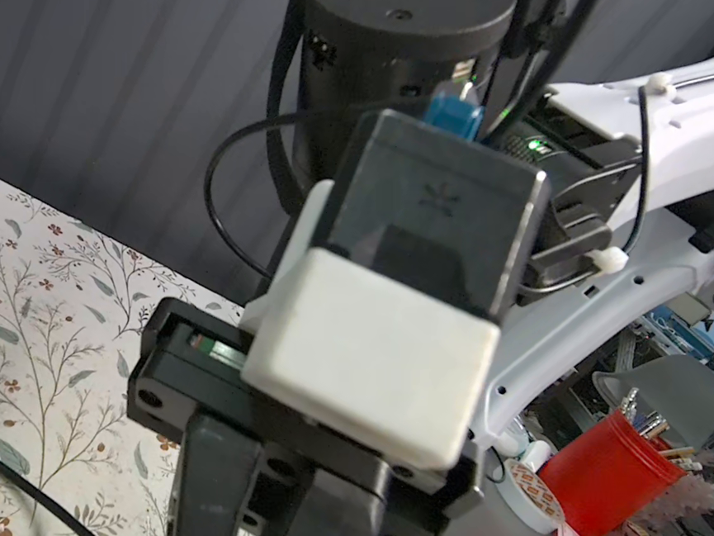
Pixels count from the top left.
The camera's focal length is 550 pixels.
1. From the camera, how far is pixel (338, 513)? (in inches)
roughly 5.5 inches
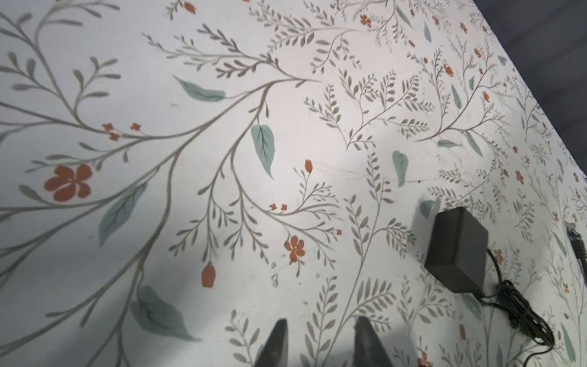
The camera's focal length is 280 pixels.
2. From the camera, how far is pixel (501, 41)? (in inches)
roughly 18.0 inches
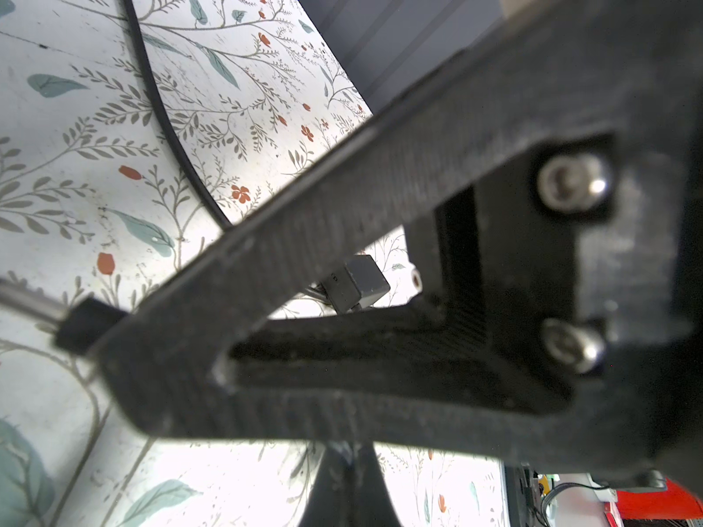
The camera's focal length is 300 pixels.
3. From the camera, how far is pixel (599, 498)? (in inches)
roughly 22.2 inches
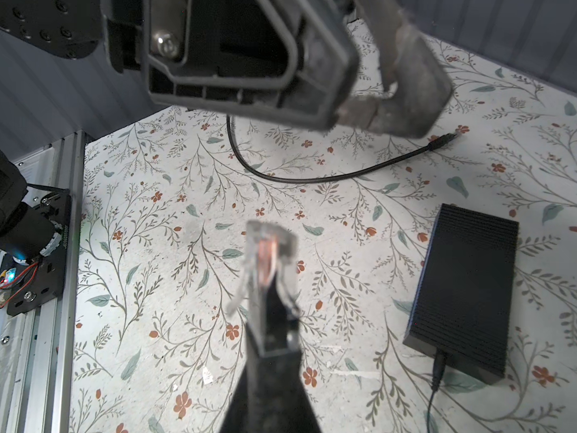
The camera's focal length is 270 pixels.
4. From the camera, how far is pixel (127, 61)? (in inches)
roughly 4.1 inches
